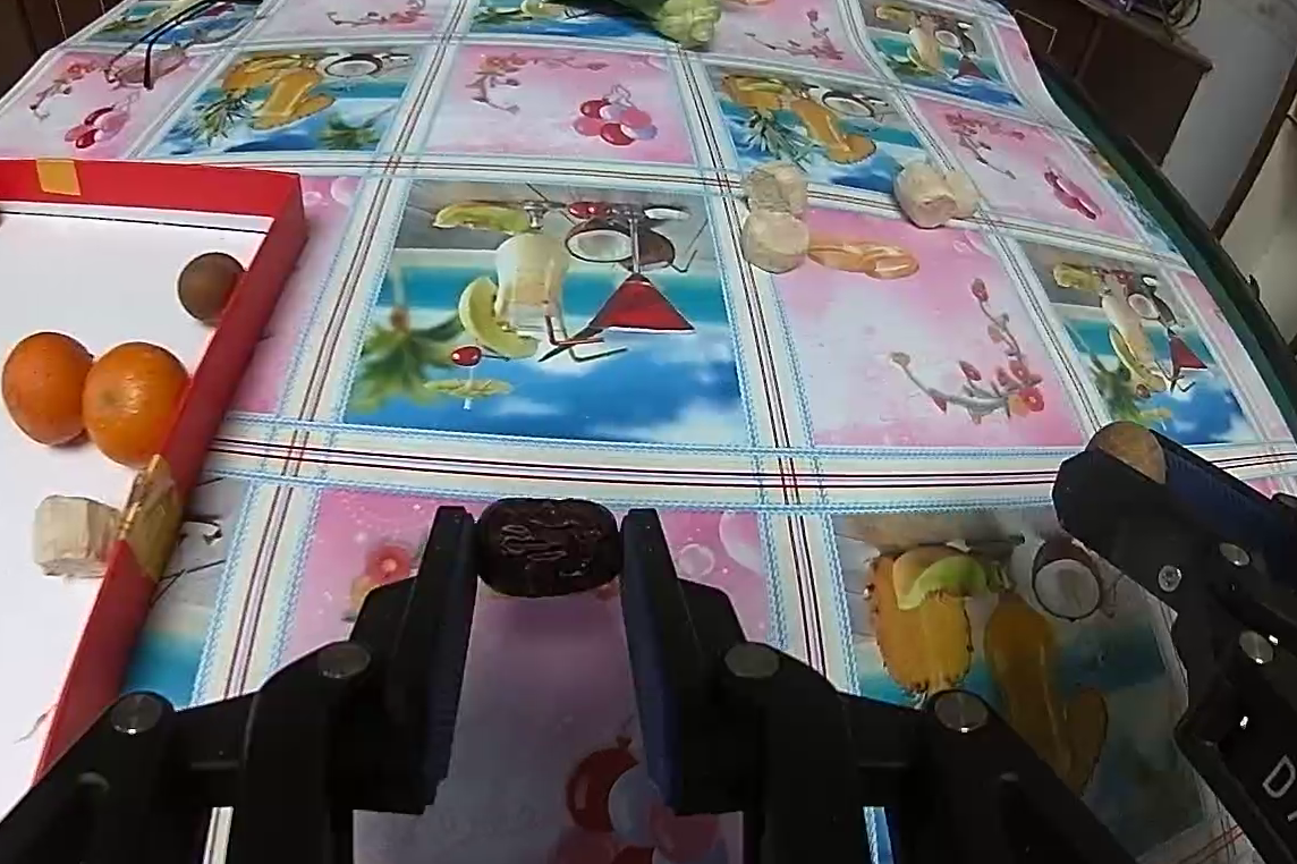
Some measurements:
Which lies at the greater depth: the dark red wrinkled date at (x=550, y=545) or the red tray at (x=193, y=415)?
That's the red tray.
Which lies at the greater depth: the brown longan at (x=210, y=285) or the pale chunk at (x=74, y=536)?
That's the brown longan.
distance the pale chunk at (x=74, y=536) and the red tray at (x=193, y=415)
4.9 centimeters or so.
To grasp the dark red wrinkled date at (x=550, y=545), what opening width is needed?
1.6 centimeters, roughly.
